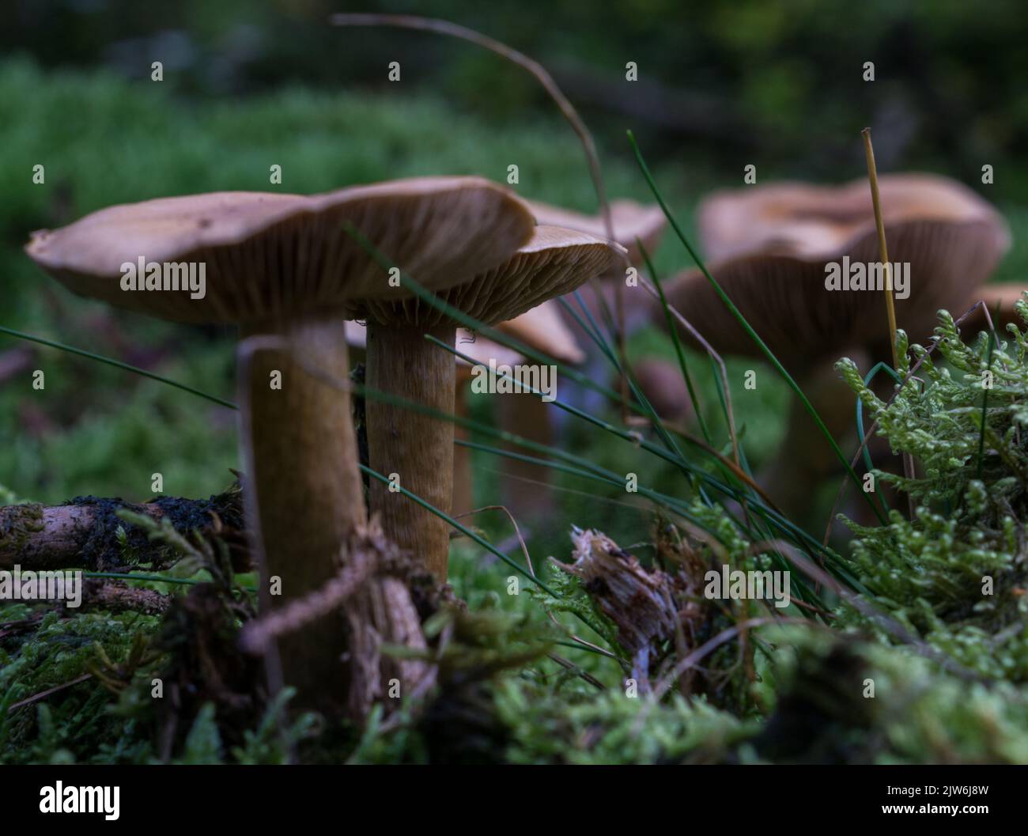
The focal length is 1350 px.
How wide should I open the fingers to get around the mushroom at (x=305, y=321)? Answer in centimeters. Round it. 7 centimetres.
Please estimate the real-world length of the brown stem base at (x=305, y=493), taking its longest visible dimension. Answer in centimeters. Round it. 6 centimetres.
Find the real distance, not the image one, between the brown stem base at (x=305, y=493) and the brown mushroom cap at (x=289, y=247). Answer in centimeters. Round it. 4 centimetres.
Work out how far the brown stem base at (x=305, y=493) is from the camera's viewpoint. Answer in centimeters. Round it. 20 centimetres.
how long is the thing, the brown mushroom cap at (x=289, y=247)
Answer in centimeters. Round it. 7 centimetres.
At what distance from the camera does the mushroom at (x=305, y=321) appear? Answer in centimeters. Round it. 20 centimetres.
